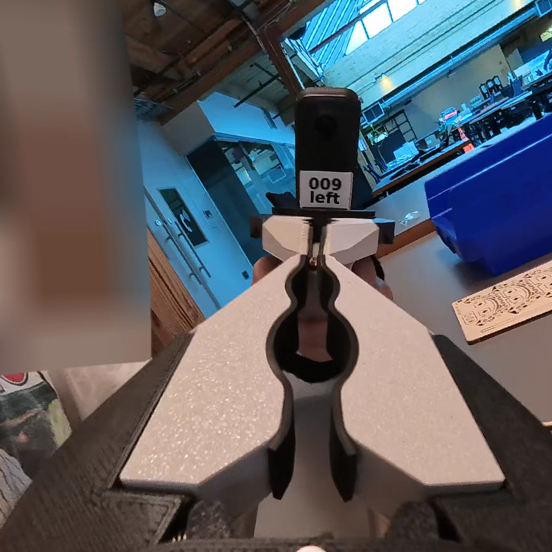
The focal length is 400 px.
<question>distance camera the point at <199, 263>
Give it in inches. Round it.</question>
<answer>189 inches</answer>
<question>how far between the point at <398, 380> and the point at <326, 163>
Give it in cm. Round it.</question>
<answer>23 centimeters</answer>
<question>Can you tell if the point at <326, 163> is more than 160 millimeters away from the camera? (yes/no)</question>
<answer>Yes</answer>
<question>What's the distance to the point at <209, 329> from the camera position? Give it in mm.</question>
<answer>98 millimeters</answer>
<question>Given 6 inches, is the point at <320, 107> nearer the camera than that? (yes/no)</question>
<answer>No</answer>
